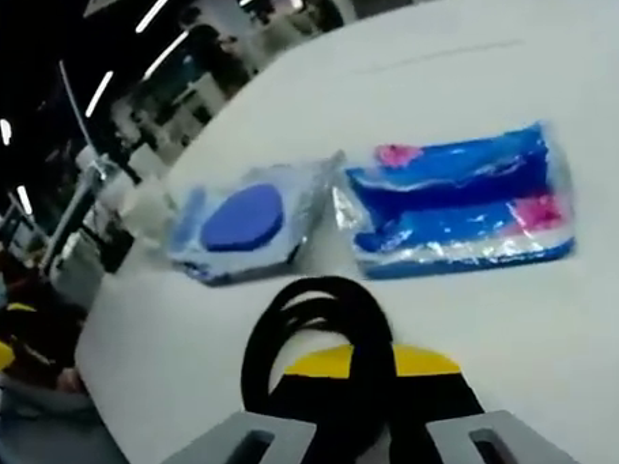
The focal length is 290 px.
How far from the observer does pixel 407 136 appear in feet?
0.759

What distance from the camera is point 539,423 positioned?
70 millimetres

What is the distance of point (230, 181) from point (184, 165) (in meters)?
0.292

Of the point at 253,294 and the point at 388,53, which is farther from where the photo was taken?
the point at 388,53

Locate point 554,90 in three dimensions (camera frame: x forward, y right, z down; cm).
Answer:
(16.6, 21.5, -12.9)

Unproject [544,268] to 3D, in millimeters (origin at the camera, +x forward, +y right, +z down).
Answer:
(107, 114, 20)

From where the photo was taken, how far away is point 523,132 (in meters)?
0.119

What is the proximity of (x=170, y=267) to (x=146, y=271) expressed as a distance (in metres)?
0.076

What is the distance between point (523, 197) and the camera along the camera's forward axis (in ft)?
0.409

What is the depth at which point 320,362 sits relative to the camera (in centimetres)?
9.1

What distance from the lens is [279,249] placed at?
207 mm

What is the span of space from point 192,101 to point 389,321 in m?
4.563

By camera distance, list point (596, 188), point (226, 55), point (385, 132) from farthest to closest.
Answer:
1. point (226, 55)
2. point (385, 132)
3. point (596, 188)

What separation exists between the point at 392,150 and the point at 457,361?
15.7 cm

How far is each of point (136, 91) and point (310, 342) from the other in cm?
501.2

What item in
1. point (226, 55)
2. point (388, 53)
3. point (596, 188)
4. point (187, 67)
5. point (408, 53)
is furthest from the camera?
point (187, 67)

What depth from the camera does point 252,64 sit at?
3225mm

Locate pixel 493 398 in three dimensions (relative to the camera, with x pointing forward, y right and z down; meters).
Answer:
(0.090, 0.074, 0.073)

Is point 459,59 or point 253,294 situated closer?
point 253,294

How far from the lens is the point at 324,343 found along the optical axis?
6.11 inches

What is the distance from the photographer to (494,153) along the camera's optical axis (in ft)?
0.432

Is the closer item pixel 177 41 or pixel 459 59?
pixel 459 59

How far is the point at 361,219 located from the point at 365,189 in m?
0.018
